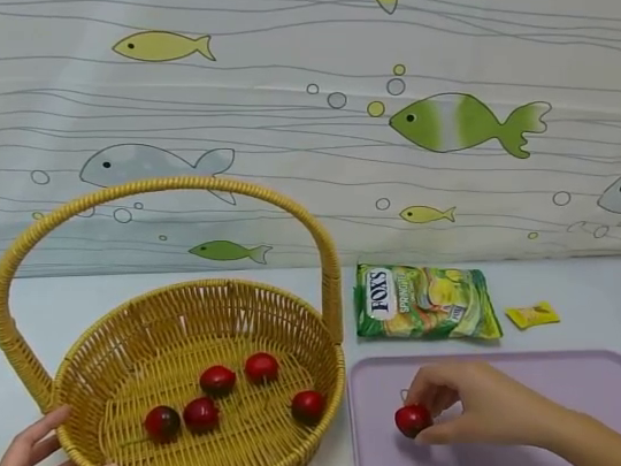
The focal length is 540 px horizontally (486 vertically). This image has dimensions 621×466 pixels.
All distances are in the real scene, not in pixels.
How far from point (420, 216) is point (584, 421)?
1.067ft

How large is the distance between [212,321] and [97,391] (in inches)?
5.42

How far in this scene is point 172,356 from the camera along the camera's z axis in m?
0.57

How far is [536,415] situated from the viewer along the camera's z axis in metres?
0.39

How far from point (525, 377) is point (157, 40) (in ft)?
1.71

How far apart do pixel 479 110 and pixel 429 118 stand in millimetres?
55

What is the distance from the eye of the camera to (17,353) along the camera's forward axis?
1.258ft

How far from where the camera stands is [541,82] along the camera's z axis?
56.7 centimetres

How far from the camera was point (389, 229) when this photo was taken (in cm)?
65.9

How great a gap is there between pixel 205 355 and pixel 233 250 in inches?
6.38

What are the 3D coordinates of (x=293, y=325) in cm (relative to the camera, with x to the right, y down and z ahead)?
(-1.8, 10.8, 55.6)

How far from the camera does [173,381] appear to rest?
0.54 m

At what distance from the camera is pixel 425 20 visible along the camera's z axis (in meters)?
0.53

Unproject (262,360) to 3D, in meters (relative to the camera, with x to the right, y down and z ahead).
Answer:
(-0.048, 0.144, 0.538)

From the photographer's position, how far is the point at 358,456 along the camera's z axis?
47.5 cm

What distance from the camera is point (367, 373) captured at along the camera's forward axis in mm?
549

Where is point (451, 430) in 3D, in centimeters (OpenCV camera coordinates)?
(11.4, 17.8, 42.4)
